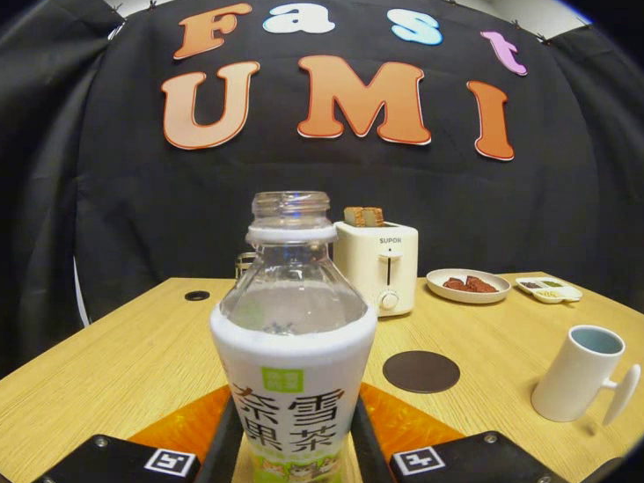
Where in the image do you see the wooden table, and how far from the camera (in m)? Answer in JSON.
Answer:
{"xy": [123, 369], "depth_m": 0.254}

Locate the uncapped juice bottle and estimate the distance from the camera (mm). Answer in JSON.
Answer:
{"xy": [293, 360], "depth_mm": 77}

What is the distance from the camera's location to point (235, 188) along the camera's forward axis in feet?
2.307

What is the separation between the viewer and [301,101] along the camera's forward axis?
66.8 cm

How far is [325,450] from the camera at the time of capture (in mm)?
95

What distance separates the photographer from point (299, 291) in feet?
0.294

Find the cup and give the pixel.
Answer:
(578, 375)

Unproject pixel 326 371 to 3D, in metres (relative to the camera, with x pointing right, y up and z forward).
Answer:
(0.002, -0.046, 0.081)

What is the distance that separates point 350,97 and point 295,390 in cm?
76.7

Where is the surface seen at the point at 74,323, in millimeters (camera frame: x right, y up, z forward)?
(-744, -265, 595)

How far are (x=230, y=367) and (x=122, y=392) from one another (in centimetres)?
25.1

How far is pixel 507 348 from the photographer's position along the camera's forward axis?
0.991ft

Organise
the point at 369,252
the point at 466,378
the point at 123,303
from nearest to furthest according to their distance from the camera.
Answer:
the point at 466,378
the point at 369,252
the point at 123,303

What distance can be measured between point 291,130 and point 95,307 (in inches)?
32.94

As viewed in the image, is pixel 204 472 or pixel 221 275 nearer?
pixel 204 472

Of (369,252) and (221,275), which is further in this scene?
(221,275)

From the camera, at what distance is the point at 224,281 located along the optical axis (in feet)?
2.100

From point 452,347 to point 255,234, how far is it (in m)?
0.338

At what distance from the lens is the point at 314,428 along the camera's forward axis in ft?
0.289

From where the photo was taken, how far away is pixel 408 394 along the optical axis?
0.239m
